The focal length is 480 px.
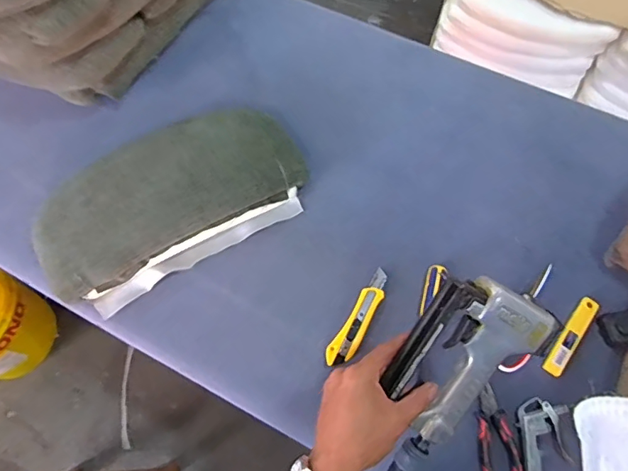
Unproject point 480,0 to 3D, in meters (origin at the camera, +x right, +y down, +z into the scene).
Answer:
(0.482, -0.683, 1.394)

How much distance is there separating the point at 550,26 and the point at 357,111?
0.828 m

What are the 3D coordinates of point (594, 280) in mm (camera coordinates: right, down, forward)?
(447, 72, 765)

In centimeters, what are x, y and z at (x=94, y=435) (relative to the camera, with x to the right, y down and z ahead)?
(-65.9, 60.3, 144.2)

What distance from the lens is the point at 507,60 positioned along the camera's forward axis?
1476 mm

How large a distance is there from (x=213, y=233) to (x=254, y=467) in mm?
955

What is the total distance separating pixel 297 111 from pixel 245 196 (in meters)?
0.217

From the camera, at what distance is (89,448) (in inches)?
56.04

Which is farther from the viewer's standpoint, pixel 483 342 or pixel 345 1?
pixel 345 1

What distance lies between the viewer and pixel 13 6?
637mm

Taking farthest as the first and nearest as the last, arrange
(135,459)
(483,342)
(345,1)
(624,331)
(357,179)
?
(345,1)
(135,459)
(357,179)
(624,331)
(483,342)

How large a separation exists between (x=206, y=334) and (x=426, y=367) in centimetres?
39.4

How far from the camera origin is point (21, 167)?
0.862 meters

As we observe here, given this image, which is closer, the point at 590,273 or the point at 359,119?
the point at 590,273

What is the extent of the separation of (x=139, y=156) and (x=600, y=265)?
774 millimetres

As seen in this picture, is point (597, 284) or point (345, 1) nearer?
point (597, 284)

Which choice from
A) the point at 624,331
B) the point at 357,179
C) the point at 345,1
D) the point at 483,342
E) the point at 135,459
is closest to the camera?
the point at 483,342

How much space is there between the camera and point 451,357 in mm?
470

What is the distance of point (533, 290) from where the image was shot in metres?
0.777

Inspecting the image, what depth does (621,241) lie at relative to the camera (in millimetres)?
745

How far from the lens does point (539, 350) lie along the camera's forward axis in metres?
0.473

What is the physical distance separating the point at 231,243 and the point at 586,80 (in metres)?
1.279

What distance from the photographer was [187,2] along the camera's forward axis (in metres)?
0.949
